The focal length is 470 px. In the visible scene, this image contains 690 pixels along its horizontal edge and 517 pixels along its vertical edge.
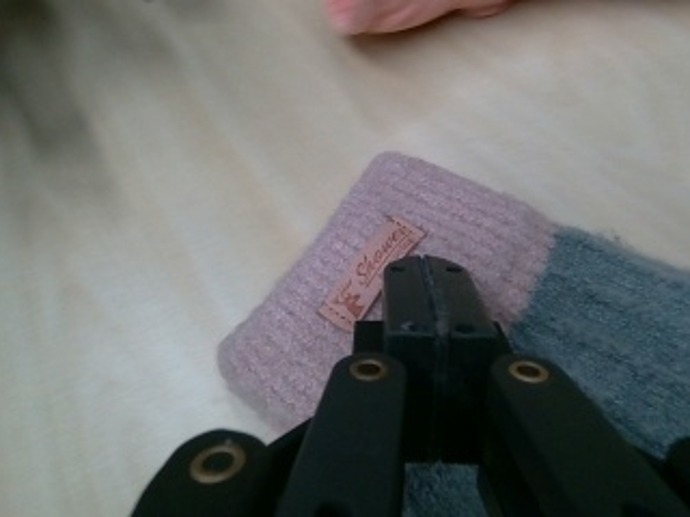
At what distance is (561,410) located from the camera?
0.059 metres

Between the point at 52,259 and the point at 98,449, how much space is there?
6.6 centimetres

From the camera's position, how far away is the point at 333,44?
17.5 centimetres

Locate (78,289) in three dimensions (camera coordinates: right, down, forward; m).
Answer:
(-0.083, 0.010, 0.152)

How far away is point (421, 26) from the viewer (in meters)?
0.170

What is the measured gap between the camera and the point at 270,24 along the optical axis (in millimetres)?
186

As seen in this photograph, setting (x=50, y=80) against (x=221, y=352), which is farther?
(x=50, y=80)

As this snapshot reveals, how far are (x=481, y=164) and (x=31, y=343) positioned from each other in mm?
147

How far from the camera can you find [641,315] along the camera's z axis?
114mm

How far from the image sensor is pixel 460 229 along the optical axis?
12.9cm

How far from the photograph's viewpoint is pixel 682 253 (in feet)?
0.392

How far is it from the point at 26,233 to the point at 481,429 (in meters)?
0.164

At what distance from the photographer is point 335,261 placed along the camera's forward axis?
0.138m

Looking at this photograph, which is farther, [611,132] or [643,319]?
[611,132]

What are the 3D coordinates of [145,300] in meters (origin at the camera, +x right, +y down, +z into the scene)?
(-0.060, 0.013, 0.145)

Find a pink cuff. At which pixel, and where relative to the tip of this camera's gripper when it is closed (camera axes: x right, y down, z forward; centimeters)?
[294,332], offset (-3.0, 1.4, 2.0)

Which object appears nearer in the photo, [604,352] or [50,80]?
[604,352]

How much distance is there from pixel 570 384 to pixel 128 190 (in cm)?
15.2
